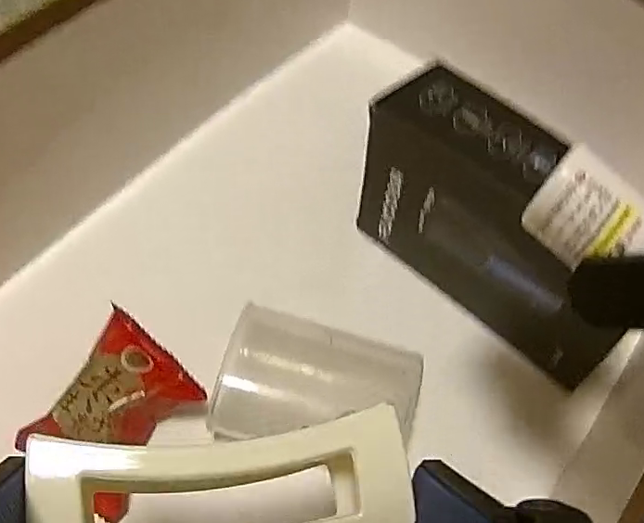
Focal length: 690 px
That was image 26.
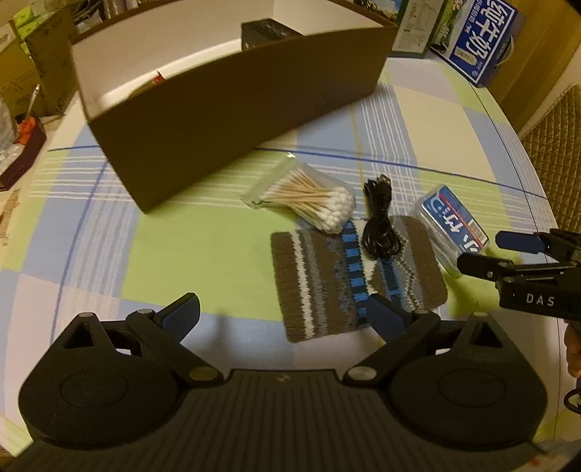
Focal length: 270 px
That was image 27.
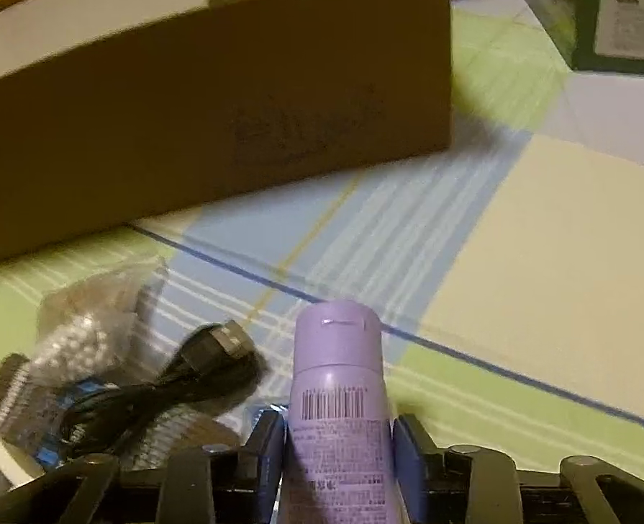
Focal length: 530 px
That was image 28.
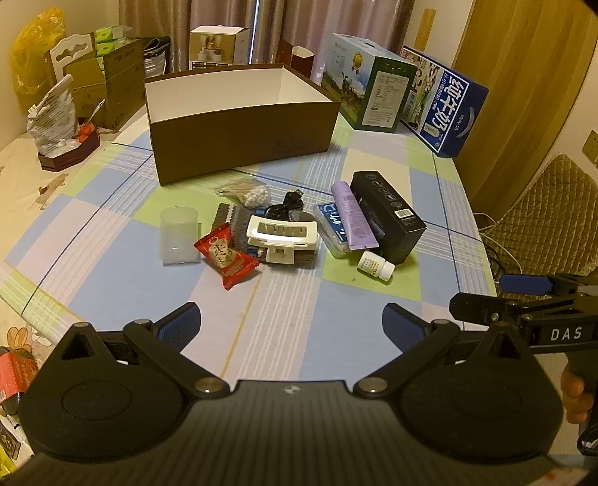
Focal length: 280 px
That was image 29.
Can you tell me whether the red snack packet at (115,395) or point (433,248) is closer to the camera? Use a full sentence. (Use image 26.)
For the red snack packet at (115,395) versus point (433,248), closer to the camera is the red snack packet at (115,395).
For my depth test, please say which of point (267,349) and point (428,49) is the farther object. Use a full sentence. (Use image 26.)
Comparing how far point (267,349) and point (428,49) are from the camera, the farther is point (428,49).
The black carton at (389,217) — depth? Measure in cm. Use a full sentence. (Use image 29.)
From where the picture was taken, the black carton at (389,217) is about 34.3 cm away.
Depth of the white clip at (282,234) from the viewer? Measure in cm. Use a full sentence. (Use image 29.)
The depth of the white clip at (282,234) is 34.8 cm.
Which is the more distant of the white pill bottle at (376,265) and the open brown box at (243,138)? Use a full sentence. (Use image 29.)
Of the white pill bottle at (376,265) and the open brown box at (243,138), the one farther from the camera is the open brown box.
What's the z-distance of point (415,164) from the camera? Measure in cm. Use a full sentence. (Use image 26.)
Point (415,164) appears at a camera distance of 26.2 cm.
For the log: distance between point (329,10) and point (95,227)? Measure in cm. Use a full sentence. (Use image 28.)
Point (95,227) lies at a distance from point (329,10) of about 18.5 cm.
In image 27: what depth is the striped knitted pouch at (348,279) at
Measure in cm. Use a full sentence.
The camera's distance to the striped knitted pouch at (348,279) comes out to 19.8 cm.
